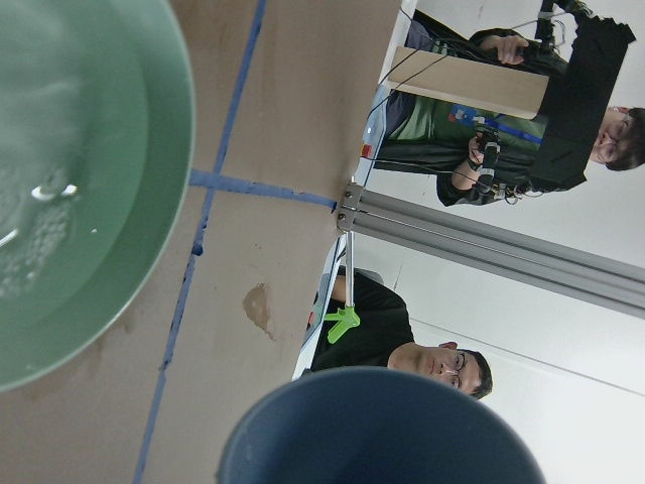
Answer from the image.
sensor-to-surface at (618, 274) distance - 579 mm.
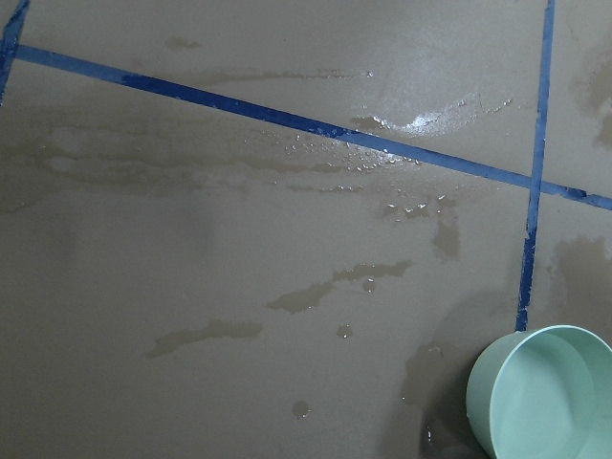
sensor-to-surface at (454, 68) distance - 358 mm.
